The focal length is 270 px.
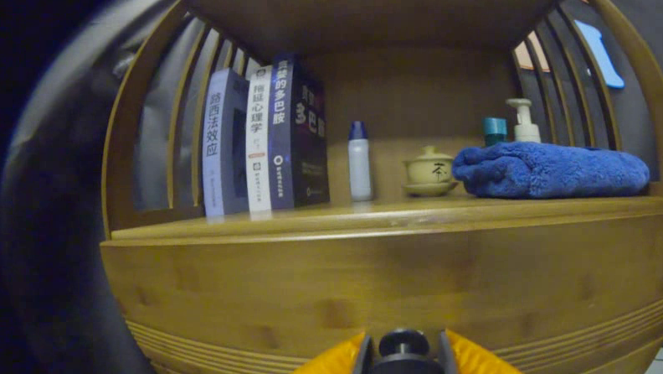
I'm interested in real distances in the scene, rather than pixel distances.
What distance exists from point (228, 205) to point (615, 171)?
43.6 centimetres

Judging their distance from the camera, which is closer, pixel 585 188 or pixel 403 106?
pixel 585 188

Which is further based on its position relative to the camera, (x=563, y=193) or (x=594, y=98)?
(x=594, y=98)

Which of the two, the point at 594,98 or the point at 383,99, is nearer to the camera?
the point at 594,98

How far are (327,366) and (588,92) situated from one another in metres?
0.456

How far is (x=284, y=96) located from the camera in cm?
36.5

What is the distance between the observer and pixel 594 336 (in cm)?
9.0

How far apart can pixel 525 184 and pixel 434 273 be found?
0.383ft

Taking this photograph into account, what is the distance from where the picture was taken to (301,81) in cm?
40.3

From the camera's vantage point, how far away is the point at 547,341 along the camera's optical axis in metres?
0.100

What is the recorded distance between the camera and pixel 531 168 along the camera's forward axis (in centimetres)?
16.5

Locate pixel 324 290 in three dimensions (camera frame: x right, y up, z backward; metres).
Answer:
(-0.006, -0.061, -0.134)

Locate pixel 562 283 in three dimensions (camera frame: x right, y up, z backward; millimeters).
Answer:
(127, -58, -103)

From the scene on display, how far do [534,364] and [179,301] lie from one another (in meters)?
0.247

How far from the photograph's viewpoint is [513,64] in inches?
17.50

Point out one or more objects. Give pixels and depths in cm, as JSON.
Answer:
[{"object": "folded fluffy blue towel", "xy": [550, 169], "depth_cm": 15.4}, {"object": "ceramic cup", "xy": [429, 169], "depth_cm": 36.2}, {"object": "bottle", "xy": [360, 161], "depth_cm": 38.5}, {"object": "countertop", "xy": [401, 215], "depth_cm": 13.7}, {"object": "round black knob", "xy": [405, 372], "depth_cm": 8.6}]

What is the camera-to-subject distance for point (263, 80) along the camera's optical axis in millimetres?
376

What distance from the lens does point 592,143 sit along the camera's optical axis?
0.235 meters
